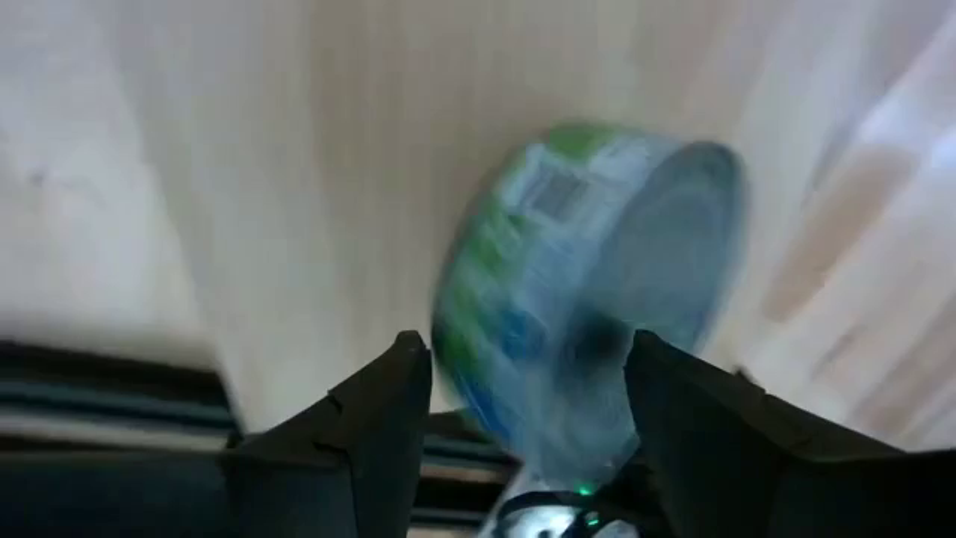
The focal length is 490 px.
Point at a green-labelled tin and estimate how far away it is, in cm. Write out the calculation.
Pixel: (599, 284)
Edges: (487, 434), (666, 137)
Span in the image = √((666 − 487)² + (434 − 137)²) = 347 px
Physical span ≈ 8.1 cm
Depth = focal length × physical span ÷ span in the image = 490 × 8.1 ÷ 347 = 11.4 cm
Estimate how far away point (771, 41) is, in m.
0.13
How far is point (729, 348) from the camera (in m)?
0.28
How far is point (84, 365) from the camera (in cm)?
16.8
